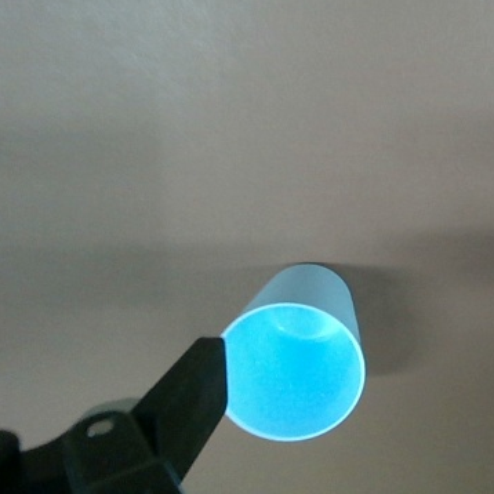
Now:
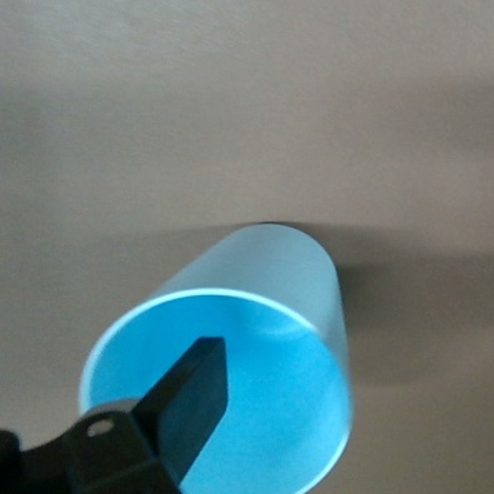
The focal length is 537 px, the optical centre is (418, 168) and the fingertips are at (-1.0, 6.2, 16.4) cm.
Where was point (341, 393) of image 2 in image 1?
[358, 372]
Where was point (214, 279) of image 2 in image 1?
[279, 296]
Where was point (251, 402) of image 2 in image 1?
[292, 385]
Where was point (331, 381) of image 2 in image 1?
[352, 363]
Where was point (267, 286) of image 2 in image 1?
[314, 298]
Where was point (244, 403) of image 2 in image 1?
[288, 386]
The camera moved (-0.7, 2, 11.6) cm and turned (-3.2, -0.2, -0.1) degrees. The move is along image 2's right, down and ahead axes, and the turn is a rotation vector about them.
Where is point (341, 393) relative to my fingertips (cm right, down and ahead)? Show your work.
Same point in image 1: (358, 372)
Lens distortion: small
With the camera's turn undone = (358, 372) rotated by (3.2, 0.2, 0.1) degrees = (361, 338)
Disparity in y = 338 - 393 = -55 px
Pixels from centre = 338 - 168 = 170 px
Depth = (focal length × move down - pixels from centre × move ahead) / disparity = (537 × 2 - 170 × 11.6) / (-55) = (1074 - 1972) / (-55) = -898 / (-55) = 16.3 cm
Right of the camera = (x - centre x) × depth / focal length = (341 - 418) × 16.3 / 537 = -2.3 cm
Down from the camera = (y - centre y) × depth / focal length = (393 - 168) × 16.3 / 537 = 6.8 cm
From the fingertips = (right, down, depth) - fingertips = (-2.3, 6.8, 16.3) - (-1.0, 6.2, 16.4) = (-1.3, 0.6, -0.1) cm
Is that point where the fingertips would close? yes
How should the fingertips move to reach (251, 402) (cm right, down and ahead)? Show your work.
Same point in image 1: (292, 385)
Lens distortion: small
With the camera's turn undone = (292, 385) rotated by (3.2, 0.2, 0.1) degrees = (296, 350)
Disparity in y = 350 - 402 = -52 px
Pixels from centre = 350 - 168 = 182 px
Depth = (focal length × move down - pixels from centre × move ahead) / disparity = (537 × 2 - 182 × 11.6) / (-52) = (1074 - 2111.2) / (-52) = -1037.2 / (-52) = 19.9 cm
Right of the camera = (x - centre x) × depth / focal length = (251 - 418) × 19.9 / 537 = -6.2 cm
Down from the camera = (y - centre y) × depth / focal length = (402 - 168) × 19.9 / 537 = 8.7 cm
From the fingertips = (right, down, depth) - fingertips = (-6.2, 8.7, 19.9) - (-1.0, 6.2, 16.4) = (-5.2, 2.5, 3.5) cm
Is that point where the fingertips would close? no
